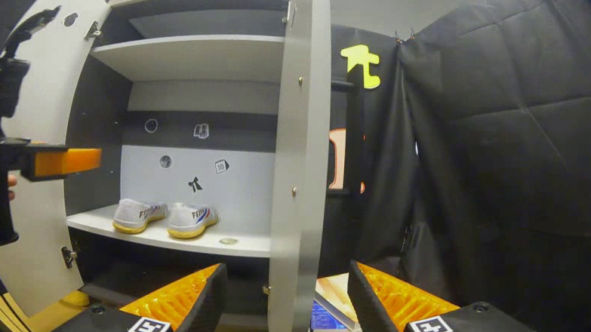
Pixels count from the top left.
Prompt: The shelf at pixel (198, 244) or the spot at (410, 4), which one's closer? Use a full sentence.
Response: Checking the spot at (410, 4) against the shelf at pixel (198, 244), the one with less depth is the shelf at pixel (198, 244).

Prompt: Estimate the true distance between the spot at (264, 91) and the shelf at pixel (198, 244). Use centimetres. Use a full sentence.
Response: The distance of the spot at (264, 91) from the shelf at pixel (198, 244) is about 49 cm.

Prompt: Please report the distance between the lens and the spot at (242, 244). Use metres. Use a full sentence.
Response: The distance between the lens and the spot at (242, 244) is 0.41 m.

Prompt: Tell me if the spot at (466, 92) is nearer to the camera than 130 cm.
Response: yep

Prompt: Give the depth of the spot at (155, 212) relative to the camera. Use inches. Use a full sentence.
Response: In this image, the depth of the spot at (155, 212) is roughly 18 in.

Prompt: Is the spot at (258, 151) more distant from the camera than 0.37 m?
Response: yep

